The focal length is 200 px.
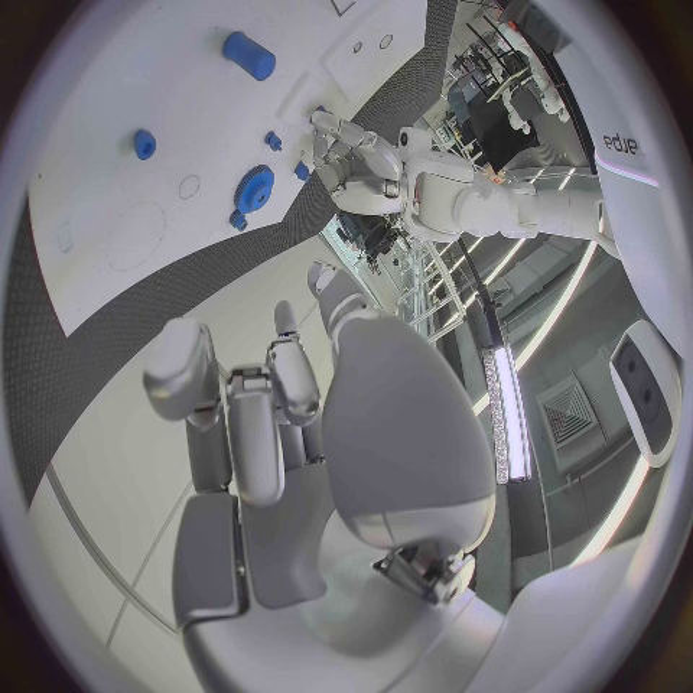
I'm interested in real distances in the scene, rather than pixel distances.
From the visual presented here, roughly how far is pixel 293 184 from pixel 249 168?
0.142m

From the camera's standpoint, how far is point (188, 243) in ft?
0.631

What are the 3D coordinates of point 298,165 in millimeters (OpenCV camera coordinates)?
(-69, -242, 268)

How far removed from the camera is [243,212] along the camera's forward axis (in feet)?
0.748

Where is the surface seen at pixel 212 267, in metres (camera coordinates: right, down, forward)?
(-0.230, -0.114, 0.300)

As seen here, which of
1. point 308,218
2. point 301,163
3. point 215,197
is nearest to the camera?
point 215,197

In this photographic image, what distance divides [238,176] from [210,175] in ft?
0.154

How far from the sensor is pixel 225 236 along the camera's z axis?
26.0cm

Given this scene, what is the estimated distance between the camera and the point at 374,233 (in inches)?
80.53

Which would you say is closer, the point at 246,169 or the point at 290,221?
the point at 246,169

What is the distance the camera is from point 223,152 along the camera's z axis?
0.138 m

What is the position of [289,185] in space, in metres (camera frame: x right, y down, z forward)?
(-0.091, -0.235, 0.303)

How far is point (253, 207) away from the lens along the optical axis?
8.96 inches

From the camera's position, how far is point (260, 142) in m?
0.168

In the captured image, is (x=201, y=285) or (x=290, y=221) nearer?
(x=201, y=285)

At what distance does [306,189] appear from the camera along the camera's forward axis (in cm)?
37.9

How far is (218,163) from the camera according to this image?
14.5 centimetres

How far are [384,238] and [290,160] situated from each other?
203.4 cm

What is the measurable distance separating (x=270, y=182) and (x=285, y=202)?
13.1cm

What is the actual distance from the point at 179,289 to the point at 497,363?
87.8 cm

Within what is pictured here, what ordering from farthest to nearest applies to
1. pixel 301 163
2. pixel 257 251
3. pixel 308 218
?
pixel 308 218
pixel 257 251
pixel 301 163

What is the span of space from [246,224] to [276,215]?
0.139m
